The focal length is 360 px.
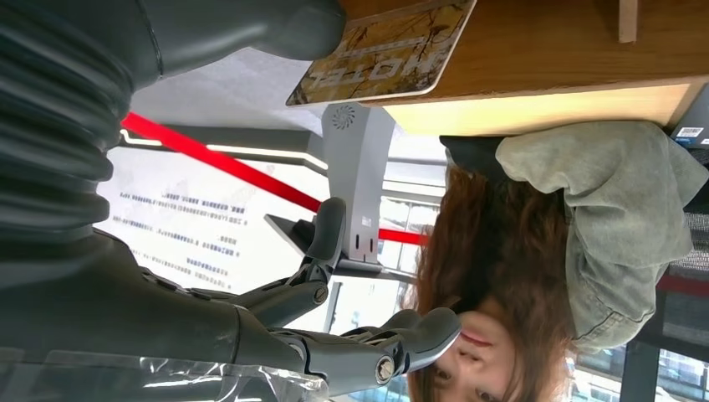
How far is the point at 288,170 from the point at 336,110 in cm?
160.8

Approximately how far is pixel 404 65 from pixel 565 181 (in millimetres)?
410

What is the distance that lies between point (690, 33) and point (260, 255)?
285.2 cm

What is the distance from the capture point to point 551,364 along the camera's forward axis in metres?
0.509

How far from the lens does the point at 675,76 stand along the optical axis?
3.47 inches

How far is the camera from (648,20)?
0.310ft

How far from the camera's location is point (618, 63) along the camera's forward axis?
0.096m

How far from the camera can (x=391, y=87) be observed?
0.094 meters

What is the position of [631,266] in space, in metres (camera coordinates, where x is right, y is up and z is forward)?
(0.332, -0.073, 0.426)

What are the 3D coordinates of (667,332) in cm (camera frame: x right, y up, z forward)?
(69.2, -27.9, 78.7)

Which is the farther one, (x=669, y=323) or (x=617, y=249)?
(x=669, y=323)

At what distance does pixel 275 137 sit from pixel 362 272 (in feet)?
6.429

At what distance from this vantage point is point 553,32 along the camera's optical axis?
108 millimetres

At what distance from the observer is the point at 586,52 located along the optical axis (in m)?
0.101

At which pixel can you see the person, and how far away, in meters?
(535, 268), 0.529 meters

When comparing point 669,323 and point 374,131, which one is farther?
point 374,131

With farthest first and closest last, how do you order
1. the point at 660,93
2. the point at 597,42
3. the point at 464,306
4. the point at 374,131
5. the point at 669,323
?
the point at 374,131 → the point at 669,323 → the point at 464,306 → the point at 660,93 → the point at 597,42

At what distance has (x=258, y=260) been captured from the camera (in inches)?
109.95
